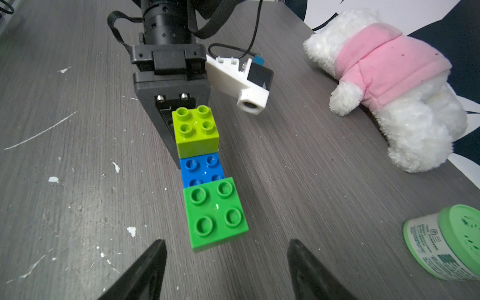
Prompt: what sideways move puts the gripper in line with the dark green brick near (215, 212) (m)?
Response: left: 0.010 m

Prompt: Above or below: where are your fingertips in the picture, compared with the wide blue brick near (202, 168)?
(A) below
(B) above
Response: A

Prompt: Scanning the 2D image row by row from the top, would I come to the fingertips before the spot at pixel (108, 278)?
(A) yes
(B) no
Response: A

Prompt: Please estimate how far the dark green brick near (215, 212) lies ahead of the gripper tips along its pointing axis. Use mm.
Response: 7 mm

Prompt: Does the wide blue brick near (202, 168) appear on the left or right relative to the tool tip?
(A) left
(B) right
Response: A

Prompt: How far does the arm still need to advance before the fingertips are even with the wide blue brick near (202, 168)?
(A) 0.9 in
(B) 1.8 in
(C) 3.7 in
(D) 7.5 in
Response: B

